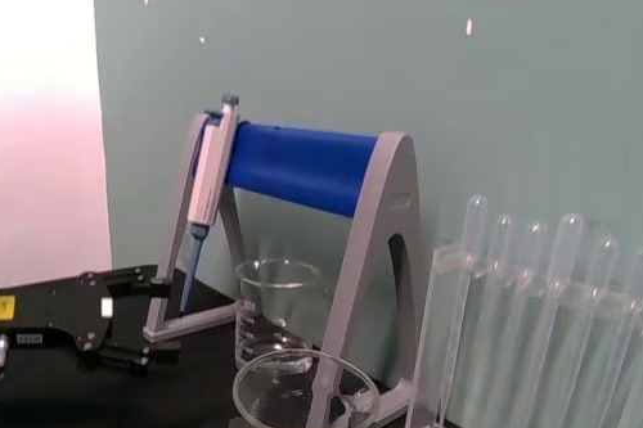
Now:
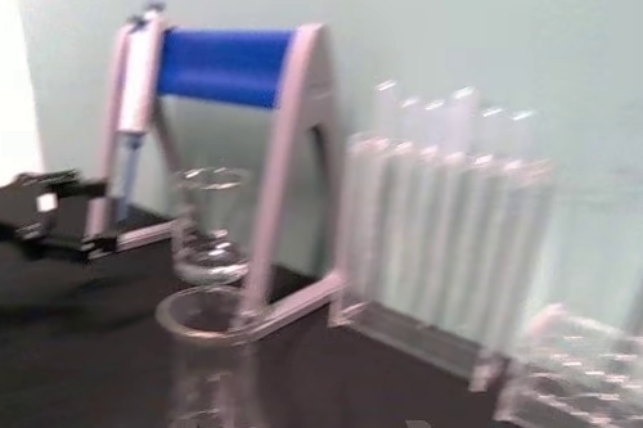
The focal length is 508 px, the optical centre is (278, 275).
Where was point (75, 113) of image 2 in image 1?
[148, 186]
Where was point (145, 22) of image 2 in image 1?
[219, 116]
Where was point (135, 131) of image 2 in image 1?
[204, 223]
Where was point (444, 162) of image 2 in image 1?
[542, 290]
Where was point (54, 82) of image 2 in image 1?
[131, 155]
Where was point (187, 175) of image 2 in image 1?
[251, 265]
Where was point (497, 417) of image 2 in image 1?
out of view
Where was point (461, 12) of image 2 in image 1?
[565, 123]
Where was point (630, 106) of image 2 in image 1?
out of view
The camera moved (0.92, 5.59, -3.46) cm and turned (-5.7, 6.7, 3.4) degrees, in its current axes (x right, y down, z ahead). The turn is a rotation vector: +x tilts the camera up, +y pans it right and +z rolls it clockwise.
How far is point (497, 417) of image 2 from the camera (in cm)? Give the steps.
In image 1: out of view, so can't triangulate
Depth by eye ≈ 38.5 cm
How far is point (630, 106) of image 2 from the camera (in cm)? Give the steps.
In image 1: out of view, so can't triangulate
Depth by eye ≈ 35.1 cm
